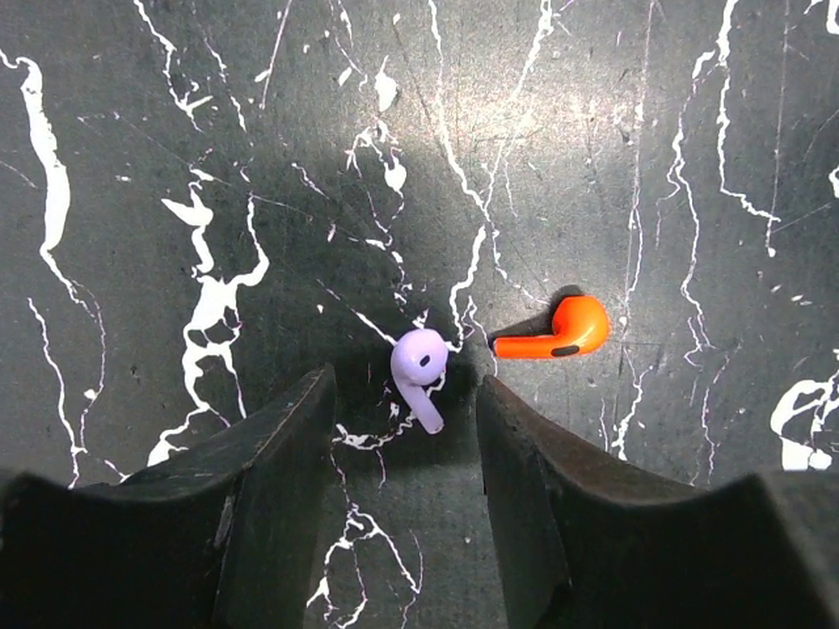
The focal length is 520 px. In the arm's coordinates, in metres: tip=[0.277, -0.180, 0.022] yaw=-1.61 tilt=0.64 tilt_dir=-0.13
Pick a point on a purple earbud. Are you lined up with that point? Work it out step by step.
Purple earbud: at (421, 353)
Where the gripper would land if lowered straight down: (403, 383)
Gap right in the picture ≈ 0.005 m
Gap up in the picture ≈ 0.010 m
Picture right, in the arm's axes = (cos(yaw), sin(yaw)) = (cos(-1.61), sin(-1.61)) = (-0.039, -0.999)
Picture up, in the arm's axes = (-sin(yaw), cos(yaw)) = (0.999, -0.039)
Move = gap right * picture right + gap up * picture up = 0.005 * (-0.039, -0.999) + 0.010 * (0.999, -0.039) = (0.010, -0.005) m
Goal = tip + move = (0.277, -0.180) + (0.010, -0.005) = (0.287, -0.185) m
Length of the move = sqrt(0.010^2 + (-0.005)^2) = 0.011 m
Lined up (within 0.02 m)? 0.011 < 0.02, so yes
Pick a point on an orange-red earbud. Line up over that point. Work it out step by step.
Orange-red earbud: at (581, 320)
Where the gripper would land if lowered straight down: (403, 383)
Gap right in the picture ≈ 0.049 m
Gap up in the picture ≈ 0.019 m
Picture right, in the arm's axes = (cos(yaw), sin(yaw)) = (cos(-1.61), sin(-1.61)) = (-0.039, -0.999)
Picture up, in the arm's axes = (-sin(yaw), cos(yaw)) = (0.999, -0.039)
Move = gap right * picture right + gap up * picture up = 0.049 * (-0.039, -0.999) + 0.019 * (0.999, -0.039) = (0.017, -0.050) m
Goal = tip + move = (0.277, -0.180) + (0.017, -0.050) = (0.294, -0.230) m
Length of the move = sqrt(0.017^2 + (-0.050)^2) = 0.053 m
Lined up to begin with (within 0.02 m)? 0.053 >= 0.02, so no
